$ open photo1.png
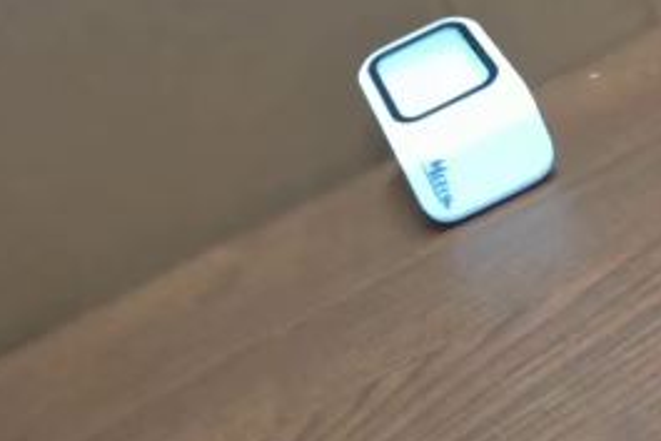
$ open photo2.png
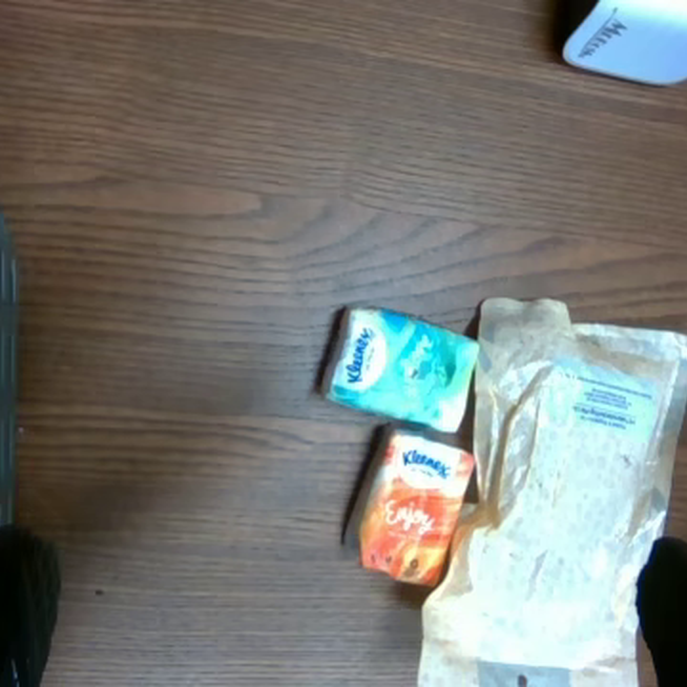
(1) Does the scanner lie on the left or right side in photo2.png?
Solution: right
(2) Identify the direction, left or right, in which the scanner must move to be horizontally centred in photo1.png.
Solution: left
